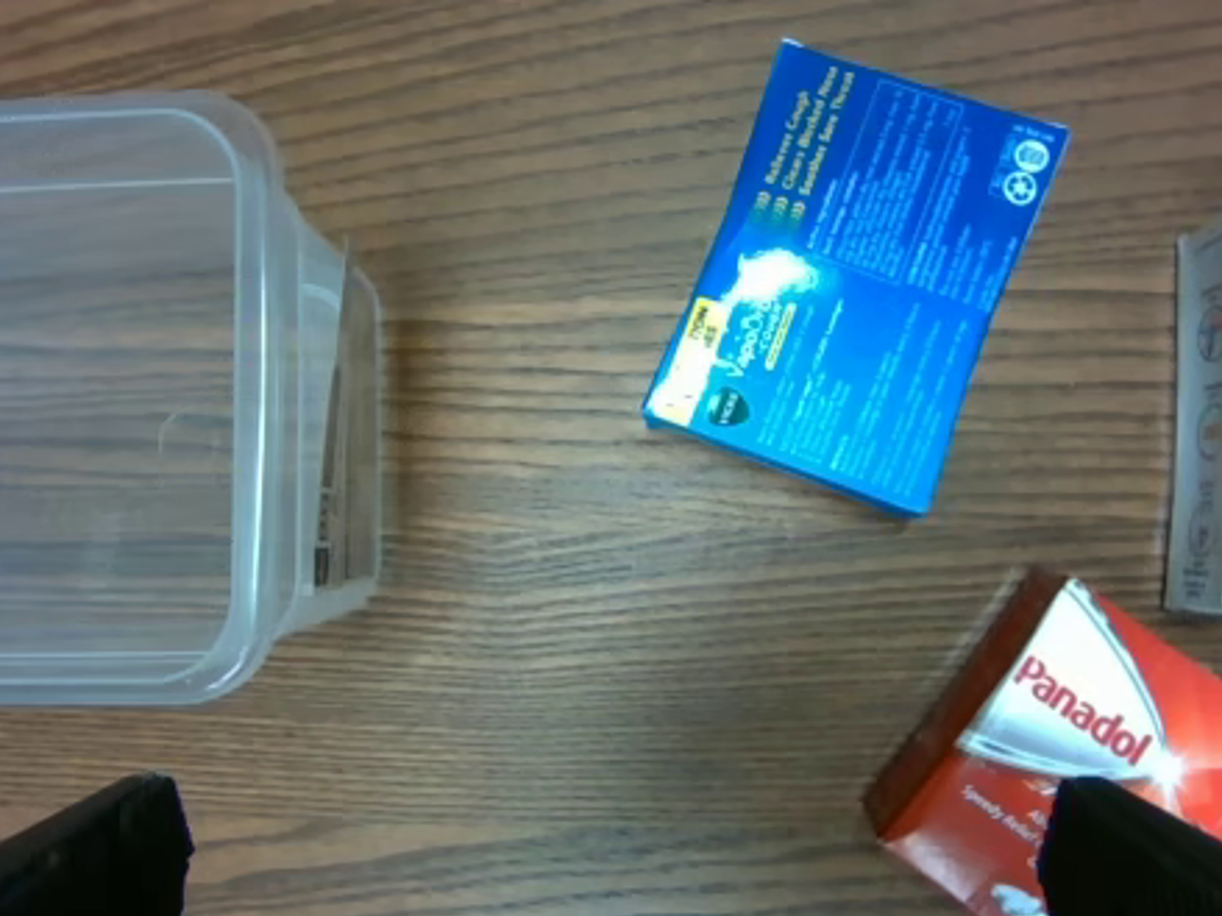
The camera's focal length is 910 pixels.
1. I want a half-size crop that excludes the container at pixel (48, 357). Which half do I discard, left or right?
left
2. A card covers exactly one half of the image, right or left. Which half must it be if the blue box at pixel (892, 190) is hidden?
right
